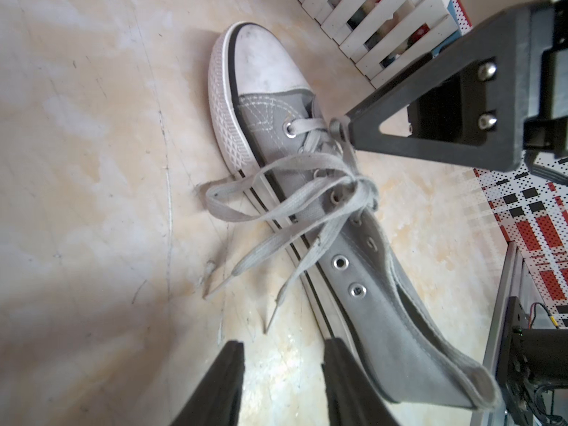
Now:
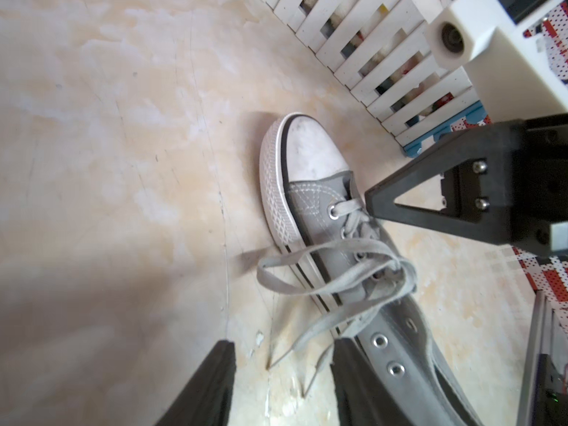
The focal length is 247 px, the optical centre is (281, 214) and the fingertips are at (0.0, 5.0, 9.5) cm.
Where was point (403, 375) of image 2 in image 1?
[365, 295]
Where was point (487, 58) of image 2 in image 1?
out of view
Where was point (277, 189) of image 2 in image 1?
[225, 105]
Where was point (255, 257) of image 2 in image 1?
[205, 184]
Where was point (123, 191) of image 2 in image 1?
[28, 95]
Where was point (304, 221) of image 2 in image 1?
[256, 139]
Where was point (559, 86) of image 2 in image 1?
out of view
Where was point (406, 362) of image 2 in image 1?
[368, 282]
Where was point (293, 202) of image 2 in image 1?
[243, 117]
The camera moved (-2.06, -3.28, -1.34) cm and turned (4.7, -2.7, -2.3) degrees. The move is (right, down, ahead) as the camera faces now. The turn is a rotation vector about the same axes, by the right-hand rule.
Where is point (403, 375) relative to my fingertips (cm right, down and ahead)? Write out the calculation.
Match in image 1: (365, 295)
Lens distortion: small, but non-square pixels can throw off triangulation
Depth by eye ≈ 14.5 cm
Right of the camera ≈ 7.2 cm
Down from the camera ≈ 8.9 cm
From the fingertips = (right, down, depth) - fingertips = (7.2, 8.9, 14.5) - (0.0, 5.0, 9.5) = (7.2, 3.9, 5.0) cm
Between the fingers? no
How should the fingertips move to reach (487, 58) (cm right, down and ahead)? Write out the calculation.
Match in image 1: out of view, so can't triangulate
Depth by eye ≈ 14.3 cm
Right of the camera ≈ 11.9 cm
Down from the camera ≈ -8.5 cm
From the fingertips = (right, down, depth) - fingertips = (11.9, -8.5, 14.3) - (0.0, 5.0, 9.5) = (11.9, -13.5, 4.8) cm
Between the fingers? no
